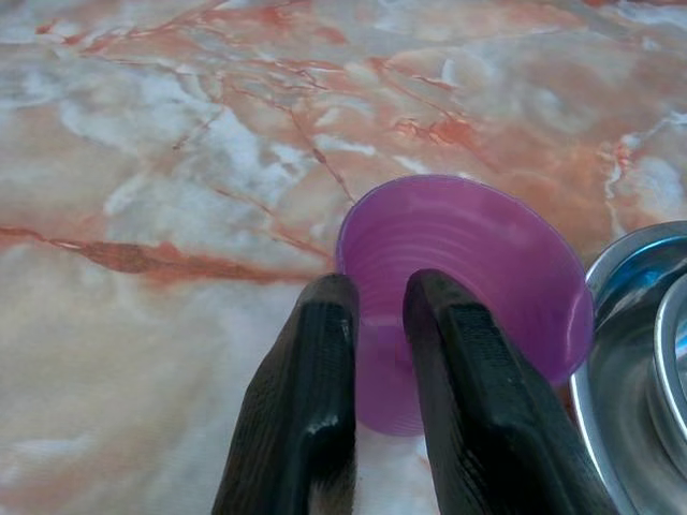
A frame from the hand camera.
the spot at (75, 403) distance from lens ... 17.0 cm
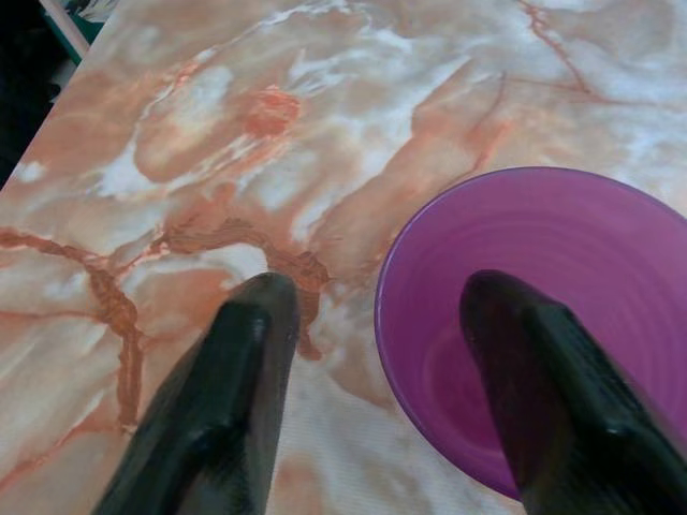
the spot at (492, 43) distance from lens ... 26.4 cm
